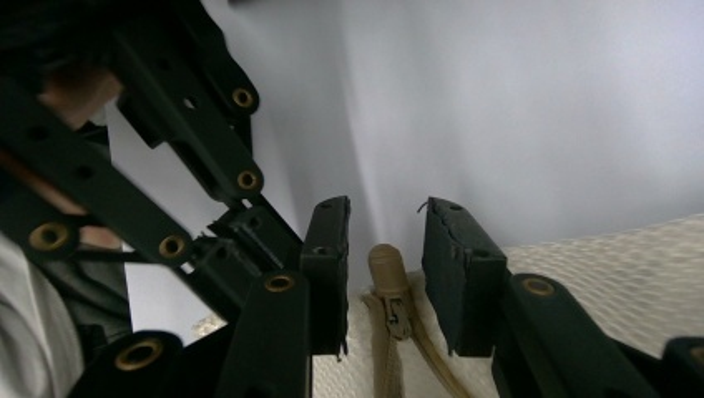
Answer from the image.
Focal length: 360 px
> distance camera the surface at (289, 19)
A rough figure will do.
Approx. 17 cm
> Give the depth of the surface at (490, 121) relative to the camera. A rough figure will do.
Approx. 15 cm
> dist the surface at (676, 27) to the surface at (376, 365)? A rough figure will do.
Approx. 18 cm
